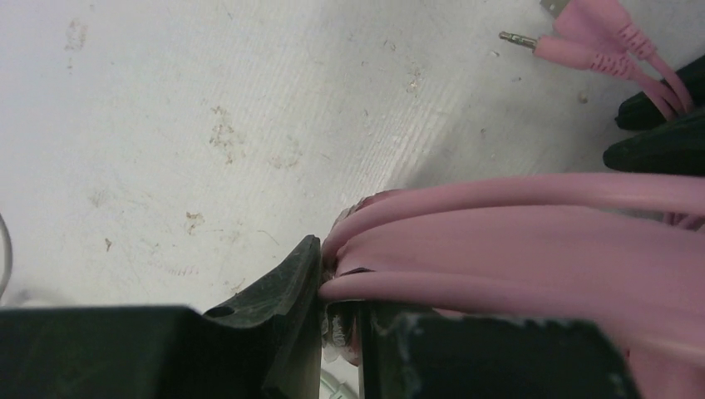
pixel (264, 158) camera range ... 0.231 metres
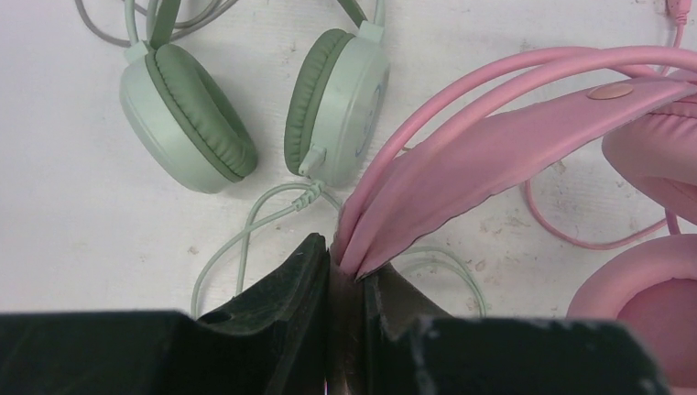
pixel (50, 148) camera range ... 0.326 metres
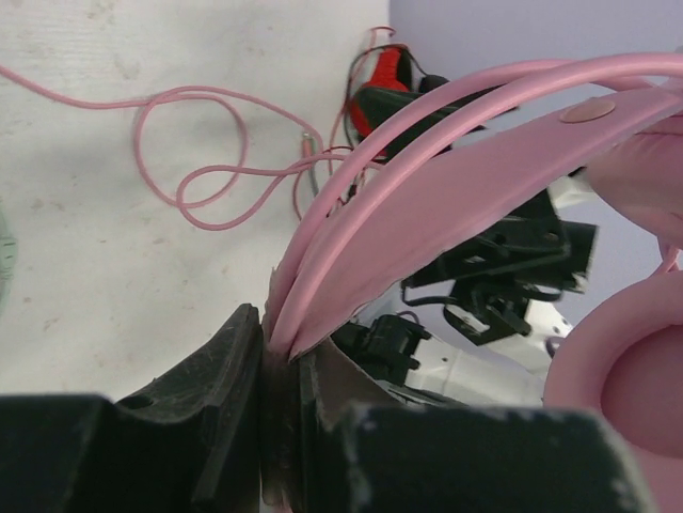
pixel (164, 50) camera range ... 0.382 metres
